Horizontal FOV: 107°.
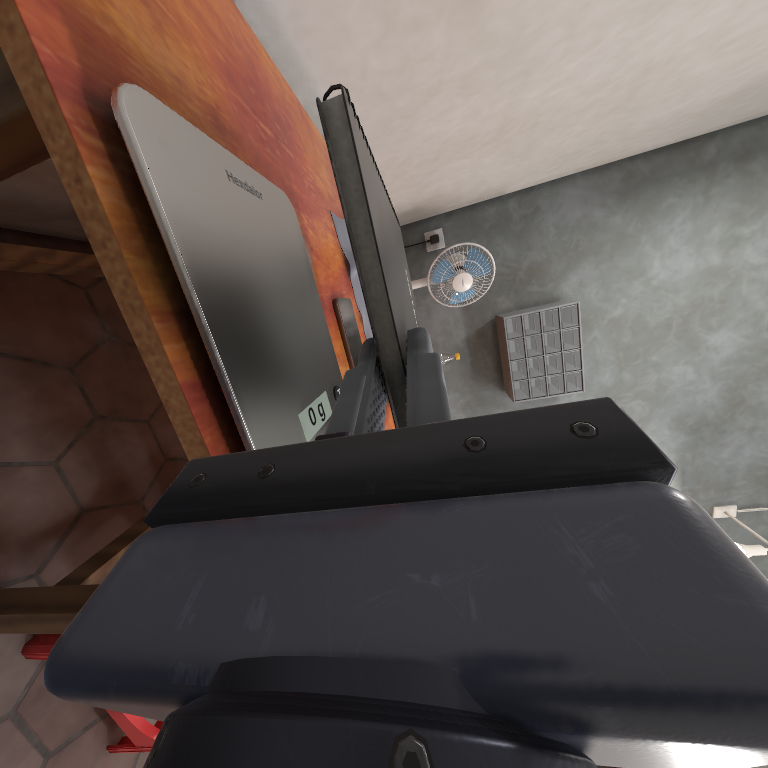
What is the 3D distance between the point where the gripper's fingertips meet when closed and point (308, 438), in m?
0.11

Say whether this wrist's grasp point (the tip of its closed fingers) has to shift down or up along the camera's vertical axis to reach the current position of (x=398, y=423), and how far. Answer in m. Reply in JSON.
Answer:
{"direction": "down", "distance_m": 0.038}

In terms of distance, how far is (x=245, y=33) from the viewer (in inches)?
11.14

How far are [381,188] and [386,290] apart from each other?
98 mm

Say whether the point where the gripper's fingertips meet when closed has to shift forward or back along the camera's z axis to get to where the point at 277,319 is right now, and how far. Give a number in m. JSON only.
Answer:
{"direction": "forward", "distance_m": 0.056}

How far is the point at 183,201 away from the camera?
14.4cm

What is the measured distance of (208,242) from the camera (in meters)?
0.16

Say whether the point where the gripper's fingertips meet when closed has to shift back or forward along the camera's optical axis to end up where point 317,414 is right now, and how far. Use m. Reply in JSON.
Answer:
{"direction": "forward", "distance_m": 0.090}

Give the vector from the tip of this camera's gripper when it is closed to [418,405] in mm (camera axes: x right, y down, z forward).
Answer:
(4, 26, -60)

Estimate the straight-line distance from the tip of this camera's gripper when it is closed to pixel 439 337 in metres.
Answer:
1.34

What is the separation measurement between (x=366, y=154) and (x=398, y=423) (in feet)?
0.42

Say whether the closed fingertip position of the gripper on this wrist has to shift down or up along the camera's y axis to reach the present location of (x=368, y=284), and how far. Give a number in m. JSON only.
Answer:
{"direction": "up", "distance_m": 0.024}

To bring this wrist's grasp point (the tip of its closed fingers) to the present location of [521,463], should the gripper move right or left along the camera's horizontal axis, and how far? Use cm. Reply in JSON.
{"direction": "right", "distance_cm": 1.8}

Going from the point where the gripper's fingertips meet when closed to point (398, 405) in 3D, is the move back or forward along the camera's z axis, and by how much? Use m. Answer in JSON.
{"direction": "back", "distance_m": 0.019}

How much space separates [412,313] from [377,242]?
0.13 meters

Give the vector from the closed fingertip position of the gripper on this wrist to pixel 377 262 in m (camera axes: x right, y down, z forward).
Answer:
(-0.010, -0.032, -0.036)

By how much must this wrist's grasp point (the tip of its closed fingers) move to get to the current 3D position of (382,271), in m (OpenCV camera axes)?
(-0.008, -0.027, -0.039)

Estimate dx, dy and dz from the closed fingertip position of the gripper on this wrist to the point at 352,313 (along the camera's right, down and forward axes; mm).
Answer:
(-57, -91, 289)

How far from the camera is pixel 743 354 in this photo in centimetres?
126.7

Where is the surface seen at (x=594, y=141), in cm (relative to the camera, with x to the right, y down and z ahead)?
(66.9, -77.1, 90.3)
